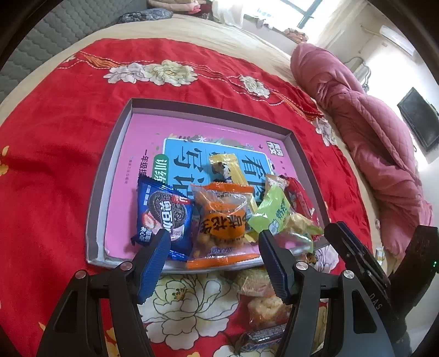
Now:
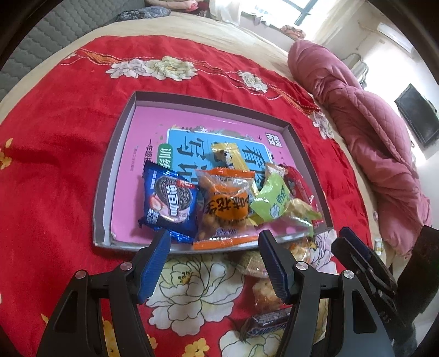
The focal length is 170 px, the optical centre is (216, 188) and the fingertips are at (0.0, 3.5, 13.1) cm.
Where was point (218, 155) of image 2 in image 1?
[216, 167]
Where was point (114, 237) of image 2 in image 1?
[108, 253]
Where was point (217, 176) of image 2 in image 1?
[213, 192]
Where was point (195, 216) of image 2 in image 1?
[189, 233]
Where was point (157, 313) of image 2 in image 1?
[151, 328]
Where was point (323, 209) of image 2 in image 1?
[325, 222]
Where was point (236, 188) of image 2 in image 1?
[233, 205]
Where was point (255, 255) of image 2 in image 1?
[251, 274]
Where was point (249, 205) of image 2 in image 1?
[247, 221]
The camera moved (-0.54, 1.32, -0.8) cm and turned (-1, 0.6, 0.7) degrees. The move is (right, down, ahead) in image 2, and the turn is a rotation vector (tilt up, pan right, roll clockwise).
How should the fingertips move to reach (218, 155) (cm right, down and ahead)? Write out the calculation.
In image 1: (216, 167)
Lens distortion: small
Corrected for the turn = (216, 167) rotated by (1, -0.6, -0.7) degrees = (214, 164)
Shift in y = 164 - 155 = 9 px, too small to triangulate
Estimated depth ≈ 21.8 cm
Right of the camera = (x - centre x) × depth / focal length = (218 - 216) × 21.8 / 170 = 0.3 cm
Down from the camera = (y - centre y) × depth / focal length = (155 - 188) × 21.8 / 170 = -4.2 cm
From the fingertips = (right, down, depth) - fingertips = (0.3, -4.2, 21.8) - (0.0, 3.5, 13.1) = (0.3, -7.7, 8.7) cm
Would closing now pinch that exact spot? no
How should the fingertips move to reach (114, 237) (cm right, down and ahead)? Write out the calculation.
In image 1: (108, 253)
Lens distortion: too large to triangulate
Estimated depth ≈ 13.2 cm
Right of the camera ≈ -9.4 cm
Down from the camera ≈ 4.5 cm
From the fingertips = (right, down, depth) - fingertips = (-9.4, 4.5, 13.2) - (0.0, 3.5, 13.1) = (-9.4, 1.0, 0.1) cm
Would closing now pinch that exact spot? no
